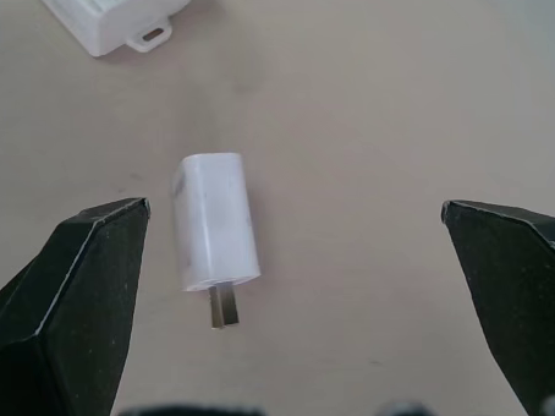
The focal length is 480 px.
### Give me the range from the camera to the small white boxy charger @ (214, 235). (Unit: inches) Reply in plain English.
Seen from the camera, the small white boxy charger @ (214, 235) lies at a depth of 6.8 inches.

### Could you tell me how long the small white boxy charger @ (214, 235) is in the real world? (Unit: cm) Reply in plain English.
The actual length of the small white boxy charger @ (214, 235) is close to 6.3 centimetres.

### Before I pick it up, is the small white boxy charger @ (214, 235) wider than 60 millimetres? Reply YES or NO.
NO

